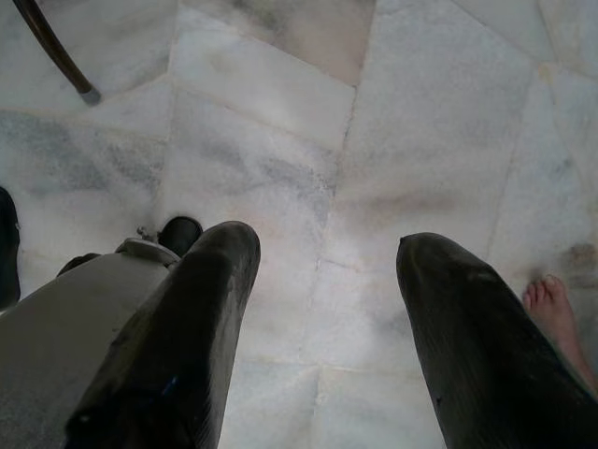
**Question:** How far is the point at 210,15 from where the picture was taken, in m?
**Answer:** 0.601 m

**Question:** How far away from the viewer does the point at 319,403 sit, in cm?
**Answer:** 68.8 cm

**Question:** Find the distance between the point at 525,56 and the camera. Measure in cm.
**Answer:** 69.5 cm

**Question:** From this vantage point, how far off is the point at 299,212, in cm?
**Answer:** 64.8 cm

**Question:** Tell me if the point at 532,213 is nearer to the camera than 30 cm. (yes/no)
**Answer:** No

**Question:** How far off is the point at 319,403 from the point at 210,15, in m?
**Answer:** 0.688 m

